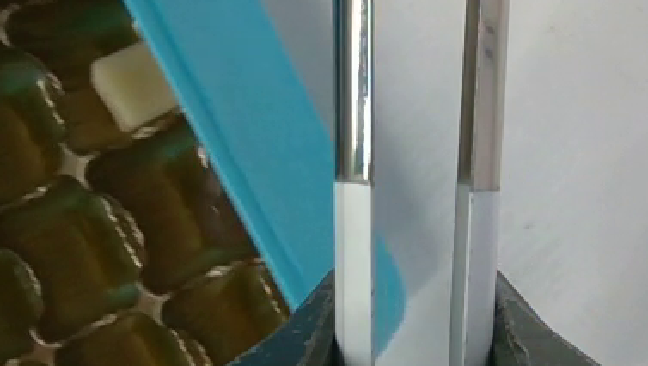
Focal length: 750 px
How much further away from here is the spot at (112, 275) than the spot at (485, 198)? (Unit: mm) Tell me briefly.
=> About 138 mm.
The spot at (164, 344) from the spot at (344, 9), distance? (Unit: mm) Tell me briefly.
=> It comes to 167 mm.
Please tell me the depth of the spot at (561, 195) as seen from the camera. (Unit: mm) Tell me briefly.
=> Close to 272 mm.
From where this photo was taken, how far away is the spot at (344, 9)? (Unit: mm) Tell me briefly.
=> 98 mm.
